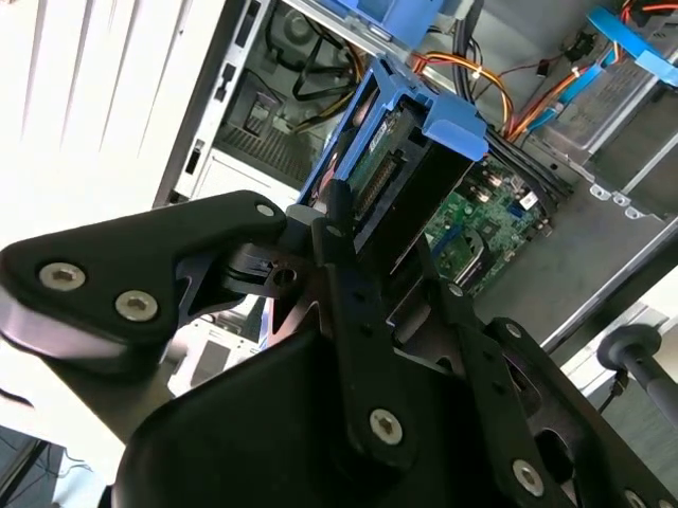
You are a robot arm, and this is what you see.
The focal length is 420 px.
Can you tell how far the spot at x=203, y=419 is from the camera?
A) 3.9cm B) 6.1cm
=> B
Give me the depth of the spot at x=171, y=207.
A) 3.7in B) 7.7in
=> A
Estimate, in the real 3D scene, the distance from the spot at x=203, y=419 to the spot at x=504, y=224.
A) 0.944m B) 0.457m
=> B
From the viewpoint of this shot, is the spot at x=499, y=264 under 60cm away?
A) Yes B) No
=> A
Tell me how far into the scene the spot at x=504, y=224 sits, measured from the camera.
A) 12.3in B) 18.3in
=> B
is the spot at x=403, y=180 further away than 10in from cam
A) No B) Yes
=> A
